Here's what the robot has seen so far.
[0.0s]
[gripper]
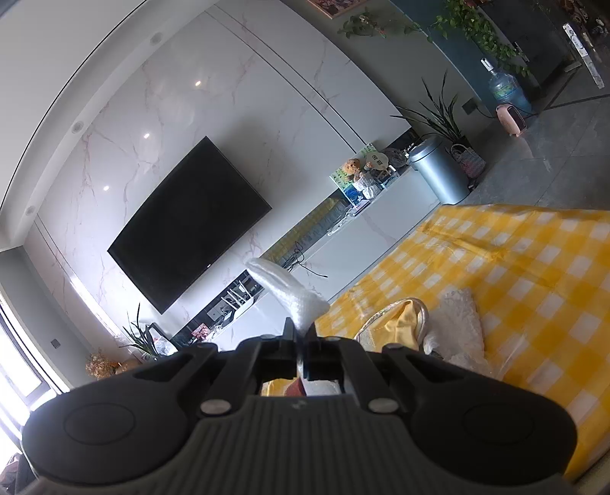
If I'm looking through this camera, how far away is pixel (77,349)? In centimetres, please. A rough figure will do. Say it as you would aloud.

Two hundred three centimetres.

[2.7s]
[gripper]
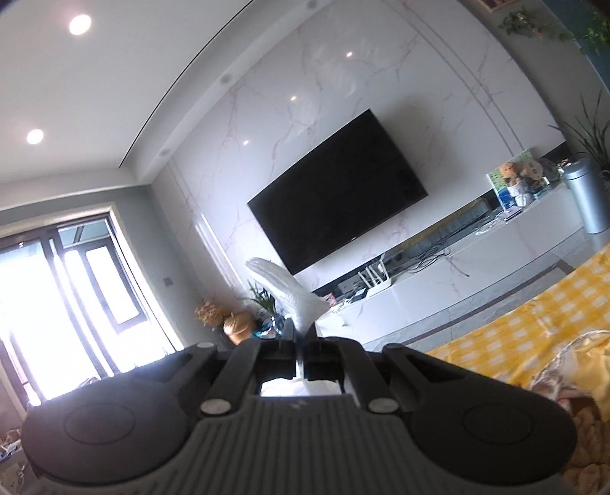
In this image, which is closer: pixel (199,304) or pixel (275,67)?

Pixel (275,67).

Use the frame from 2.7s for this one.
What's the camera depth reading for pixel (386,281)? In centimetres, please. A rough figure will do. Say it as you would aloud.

One hundred eighty-six centimetres.

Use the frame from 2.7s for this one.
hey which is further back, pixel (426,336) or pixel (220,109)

Pixel (220,109).

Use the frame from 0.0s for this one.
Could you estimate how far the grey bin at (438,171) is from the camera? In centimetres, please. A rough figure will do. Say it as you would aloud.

One hundred forty-four centimetres.

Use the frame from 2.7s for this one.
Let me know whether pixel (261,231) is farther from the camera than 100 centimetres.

Yes.

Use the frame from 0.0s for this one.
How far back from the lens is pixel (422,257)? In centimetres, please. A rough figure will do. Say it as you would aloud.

Fifty centimetres.

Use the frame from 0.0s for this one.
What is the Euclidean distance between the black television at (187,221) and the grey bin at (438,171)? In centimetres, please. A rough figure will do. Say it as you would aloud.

One hundred sixty-one centimetres.

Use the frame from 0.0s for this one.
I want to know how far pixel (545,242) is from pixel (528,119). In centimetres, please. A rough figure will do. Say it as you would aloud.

Two hundred four centimetres.

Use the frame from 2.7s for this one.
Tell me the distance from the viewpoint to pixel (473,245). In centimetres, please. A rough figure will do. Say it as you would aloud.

One hundred forty-four centimetres.

